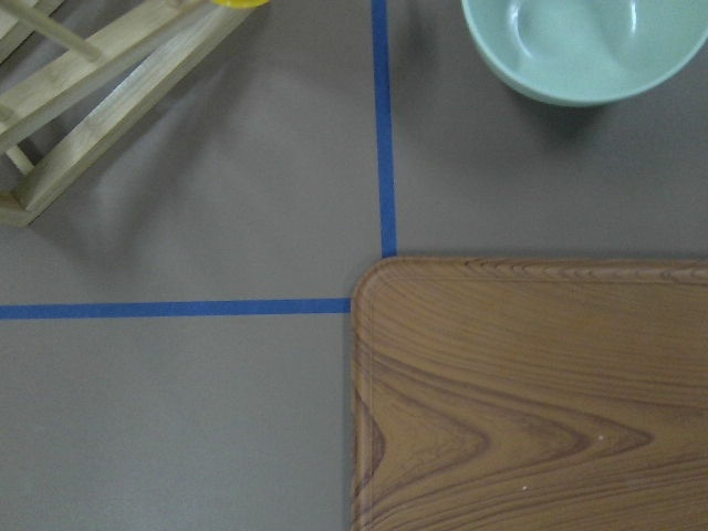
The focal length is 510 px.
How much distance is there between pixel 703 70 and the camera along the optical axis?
1.037ft

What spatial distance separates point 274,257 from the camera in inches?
13.50

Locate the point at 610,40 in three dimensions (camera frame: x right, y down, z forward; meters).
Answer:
(0.156, -0.140, 0.314)

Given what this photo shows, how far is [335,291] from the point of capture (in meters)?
0.339

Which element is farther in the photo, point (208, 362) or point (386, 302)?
point (208, 362)

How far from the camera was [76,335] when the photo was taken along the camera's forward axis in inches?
14.07

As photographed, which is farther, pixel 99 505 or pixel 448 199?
pixel 99 505

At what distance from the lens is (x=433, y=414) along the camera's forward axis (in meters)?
0.319

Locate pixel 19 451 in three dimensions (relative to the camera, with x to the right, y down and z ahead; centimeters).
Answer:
(-23.7, 13.0, 36.1)

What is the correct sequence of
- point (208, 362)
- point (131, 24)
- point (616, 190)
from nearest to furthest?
point (131, 24) → point (616, 190) → point (208, 362)

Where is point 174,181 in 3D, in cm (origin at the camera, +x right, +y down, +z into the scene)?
(-12.3, -5.9, 35.1)

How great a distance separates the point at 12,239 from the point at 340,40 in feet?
0.877

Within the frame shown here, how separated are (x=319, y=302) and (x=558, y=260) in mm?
153

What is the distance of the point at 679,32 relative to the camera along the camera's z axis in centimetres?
27.7

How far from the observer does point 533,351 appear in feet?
1.026

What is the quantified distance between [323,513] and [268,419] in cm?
7.1

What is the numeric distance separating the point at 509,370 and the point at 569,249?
8.5 cm

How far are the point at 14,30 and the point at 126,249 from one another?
17.0cm

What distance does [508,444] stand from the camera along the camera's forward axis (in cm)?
31.4

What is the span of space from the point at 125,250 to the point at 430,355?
218 mm

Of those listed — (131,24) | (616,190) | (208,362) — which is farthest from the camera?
(208,362)

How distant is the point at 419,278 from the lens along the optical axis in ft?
1.052

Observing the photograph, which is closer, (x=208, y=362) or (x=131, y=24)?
(x=131, y=24)
